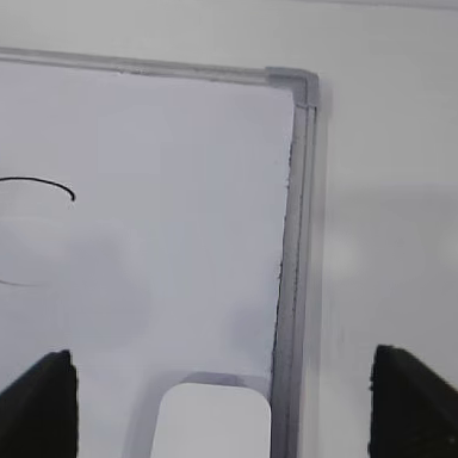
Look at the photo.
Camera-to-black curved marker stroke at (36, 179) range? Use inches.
17.5 in
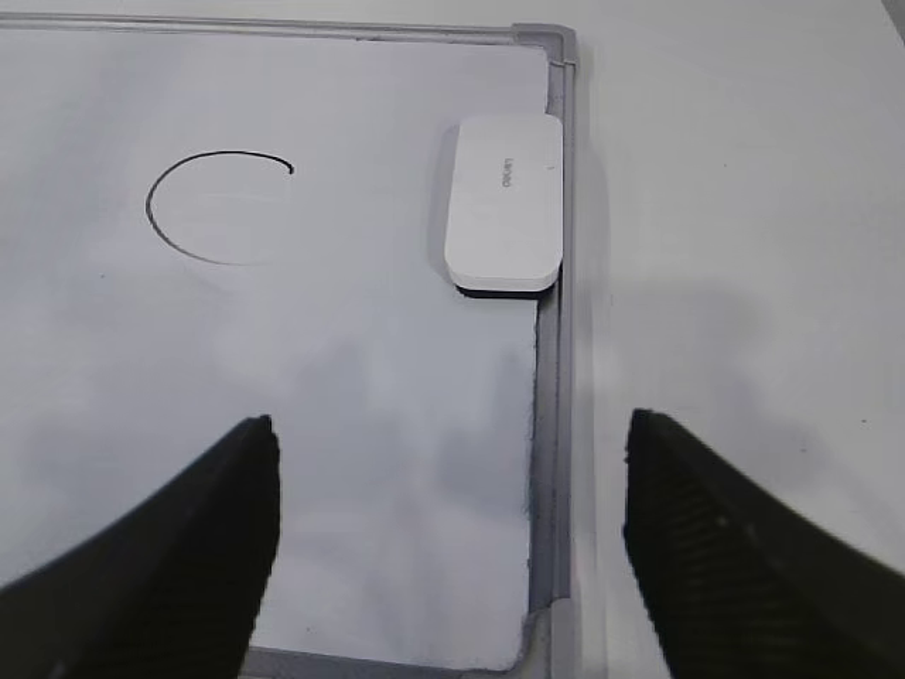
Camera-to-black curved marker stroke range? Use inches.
16.9 in
